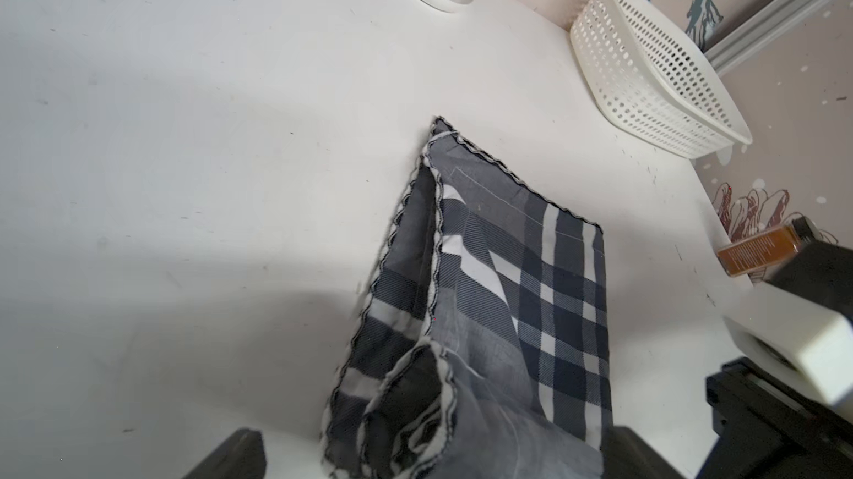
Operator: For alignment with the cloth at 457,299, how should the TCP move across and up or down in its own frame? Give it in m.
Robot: Right: 0.013 metres, down: 0.049 metres.
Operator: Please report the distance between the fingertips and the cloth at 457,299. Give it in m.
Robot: Approximately 0.132 metres.
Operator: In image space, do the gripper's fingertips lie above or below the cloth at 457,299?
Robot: Below.
